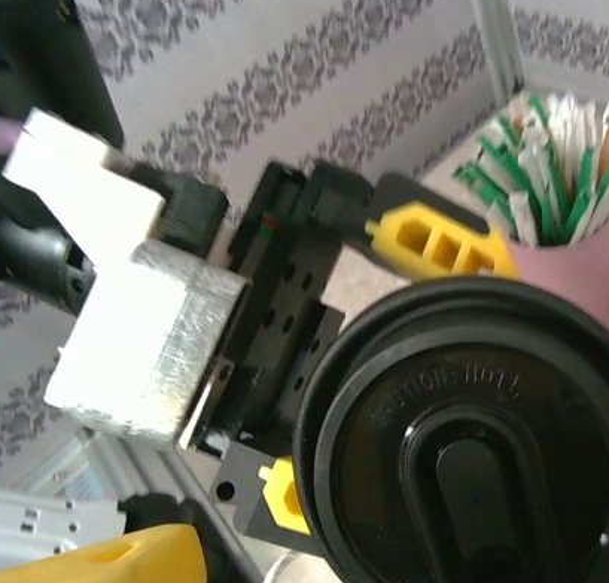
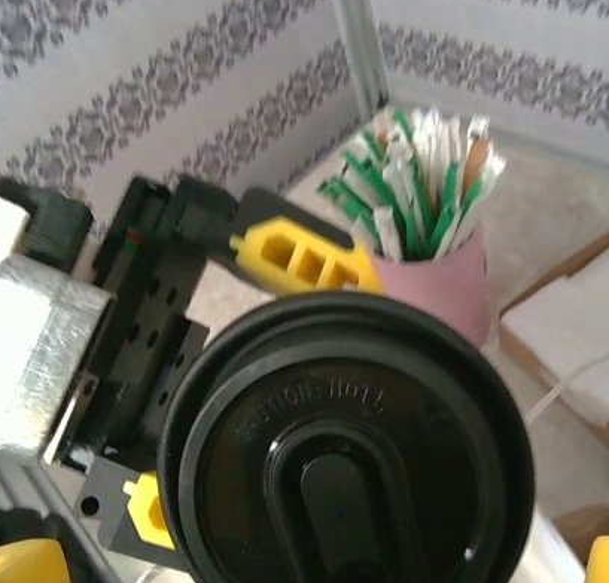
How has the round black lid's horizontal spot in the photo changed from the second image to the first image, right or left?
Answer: right
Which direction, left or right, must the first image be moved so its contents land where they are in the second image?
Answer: left
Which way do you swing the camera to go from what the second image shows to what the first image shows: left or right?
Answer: left
